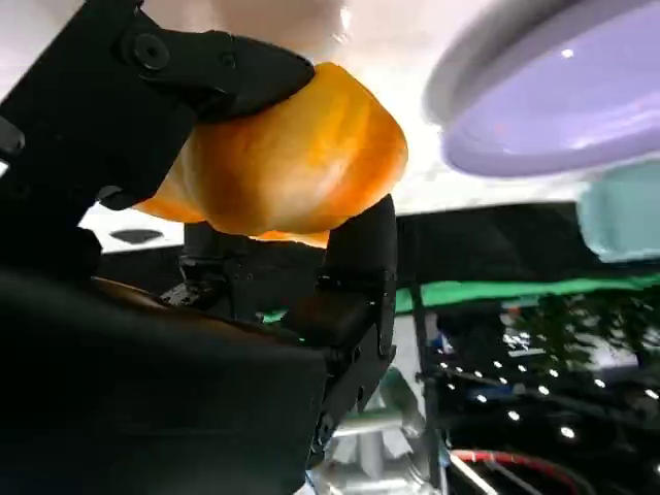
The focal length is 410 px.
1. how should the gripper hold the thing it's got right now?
gently, so it doesn't get squashed
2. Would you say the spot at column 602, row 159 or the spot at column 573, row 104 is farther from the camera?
the spot at column 602, row 159
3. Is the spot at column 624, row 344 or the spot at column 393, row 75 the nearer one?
the spot at column 393, row 75
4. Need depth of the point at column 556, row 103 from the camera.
~9.5 inches
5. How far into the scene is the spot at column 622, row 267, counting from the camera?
~35.2 inches
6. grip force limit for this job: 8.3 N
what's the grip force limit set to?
8.3 N
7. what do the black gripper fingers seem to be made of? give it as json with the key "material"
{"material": "plastic or rubber"}
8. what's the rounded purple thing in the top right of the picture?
a light purple dish
